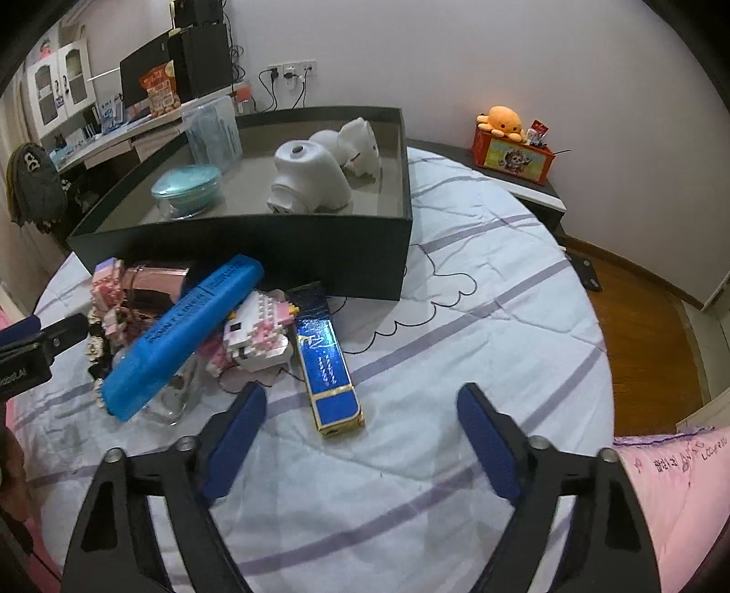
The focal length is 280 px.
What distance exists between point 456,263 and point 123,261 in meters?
0.23

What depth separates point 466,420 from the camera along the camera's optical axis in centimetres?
10.0

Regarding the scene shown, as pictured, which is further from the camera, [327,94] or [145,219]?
[327,94]

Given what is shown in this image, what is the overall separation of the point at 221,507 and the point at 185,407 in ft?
0.18

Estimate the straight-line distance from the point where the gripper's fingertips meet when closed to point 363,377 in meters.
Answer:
0.006

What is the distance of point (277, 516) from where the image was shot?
9.2 cm

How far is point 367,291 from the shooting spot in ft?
0.51

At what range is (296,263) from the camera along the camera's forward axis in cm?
14.2

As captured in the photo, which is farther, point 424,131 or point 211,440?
point 424,131

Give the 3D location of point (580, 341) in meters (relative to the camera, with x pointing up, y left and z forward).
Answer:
(-0.019, -0.142, 0.140)

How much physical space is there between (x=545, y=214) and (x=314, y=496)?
117.6 centimetres

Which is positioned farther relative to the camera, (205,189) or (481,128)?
(481,128)

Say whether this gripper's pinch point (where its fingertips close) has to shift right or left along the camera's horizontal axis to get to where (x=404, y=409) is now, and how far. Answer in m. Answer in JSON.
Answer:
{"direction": "right", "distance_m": 0.019}

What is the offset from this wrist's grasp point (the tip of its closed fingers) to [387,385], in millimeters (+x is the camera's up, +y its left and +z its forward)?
(2, -12, 0)

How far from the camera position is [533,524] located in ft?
0.13

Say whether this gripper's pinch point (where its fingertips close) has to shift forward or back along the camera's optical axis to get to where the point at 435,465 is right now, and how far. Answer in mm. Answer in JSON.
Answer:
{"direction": "back", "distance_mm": 24}

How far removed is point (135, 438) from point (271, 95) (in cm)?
147.1

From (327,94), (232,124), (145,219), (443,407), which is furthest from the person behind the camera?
(327,94)

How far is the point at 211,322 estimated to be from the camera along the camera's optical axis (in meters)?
0.11

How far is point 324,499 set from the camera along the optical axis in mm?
98

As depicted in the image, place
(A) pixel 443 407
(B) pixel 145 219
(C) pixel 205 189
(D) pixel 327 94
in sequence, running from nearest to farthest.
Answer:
(A) pixel 443 407
(C) pixel 205 189
(B) pixel 145 219
(D) pixel 327 94

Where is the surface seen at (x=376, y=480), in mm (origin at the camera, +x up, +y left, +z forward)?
(-70, -7, 103)

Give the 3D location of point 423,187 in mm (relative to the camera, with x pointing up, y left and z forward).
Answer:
(113, -57, 233)

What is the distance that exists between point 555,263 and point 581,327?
2.36 inches

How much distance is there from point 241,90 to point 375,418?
1.44 meters

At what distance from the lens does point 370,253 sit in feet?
0.44

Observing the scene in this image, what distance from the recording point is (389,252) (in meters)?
0.13
